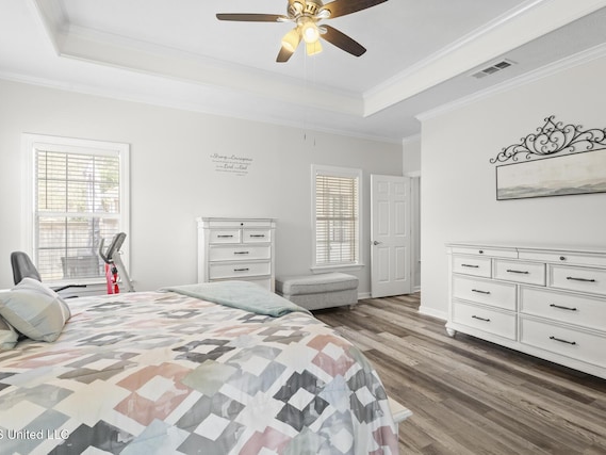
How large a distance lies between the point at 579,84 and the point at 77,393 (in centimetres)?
419

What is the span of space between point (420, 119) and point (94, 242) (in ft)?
14.4

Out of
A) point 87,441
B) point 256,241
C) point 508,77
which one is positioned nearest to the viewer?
point 87,441

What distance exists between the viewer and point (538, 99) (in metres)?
3.39

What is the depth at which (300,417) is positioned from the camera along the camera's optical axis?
1294mm

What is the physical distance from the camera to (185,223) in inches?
173

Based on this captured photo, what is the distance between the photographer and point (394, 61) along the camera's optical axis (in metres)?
3.70

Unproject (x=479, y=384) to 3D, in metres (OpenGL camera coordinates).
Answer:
(1.35, -1.19, -2.60)

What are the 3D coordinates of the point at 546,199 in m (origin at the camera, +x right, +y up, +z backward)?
(2.41, 0.27, -3.33)

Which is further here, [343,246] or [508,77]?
[343,246]

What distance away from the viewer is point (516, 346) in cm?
307

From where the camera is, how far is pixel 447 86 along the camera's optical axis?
3.71m

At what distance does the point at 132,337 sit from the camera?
1573mm

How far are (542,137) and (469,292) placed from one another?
1.71 metres

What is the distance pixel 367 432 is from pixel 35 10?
345 cm

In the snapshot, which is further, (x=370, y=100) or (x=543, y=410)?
(x=370, y=100)

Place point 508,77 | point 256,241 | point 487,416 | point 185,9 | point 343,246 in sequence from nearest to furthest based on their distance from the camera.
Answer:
point 487,416, point 185,9, point 508,77, point 256,241, point 343,246

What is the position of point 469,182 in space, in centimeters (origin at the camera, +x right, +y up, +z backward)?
(201, 54, -412)

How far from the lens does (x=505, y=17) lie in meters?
2.87

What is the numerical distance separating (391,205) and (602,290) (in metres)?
3.41

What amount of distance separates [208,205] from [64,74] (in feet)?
6.43

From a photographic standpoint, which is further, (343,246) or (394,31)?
(343,246)

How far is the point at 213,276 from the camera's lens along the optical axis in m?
4.17
